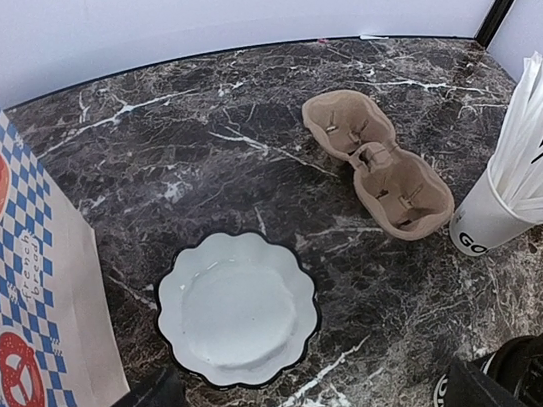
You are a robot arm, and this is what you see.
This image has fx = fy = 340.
> Suppose the checked paper bag @ (35,294) gets flicked horizontally so it crosses the whole picture before leaving. Does it go left or right?
Right.
> If the photo were rotated 360 degrees, which side would the cardboard carrier @ (380,164) end up on, right or left?
Right.
